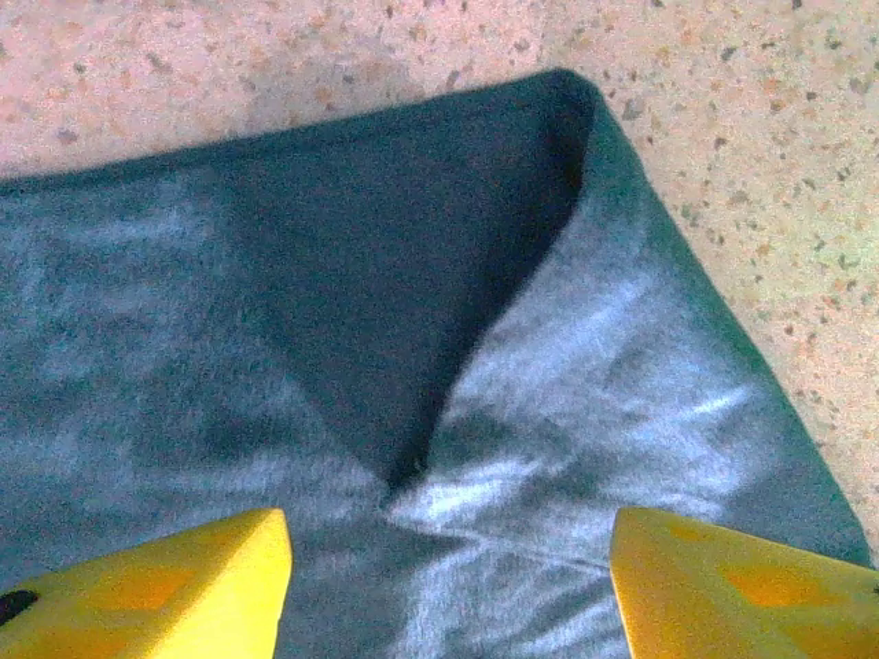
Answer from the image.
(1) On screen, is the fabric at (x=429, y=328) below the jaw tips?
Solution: no
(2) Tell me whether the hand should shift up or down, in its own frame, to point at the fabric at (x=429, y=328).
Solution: up
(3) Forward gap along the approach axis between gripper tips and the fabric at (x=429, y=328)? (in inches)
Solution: 1.0 in
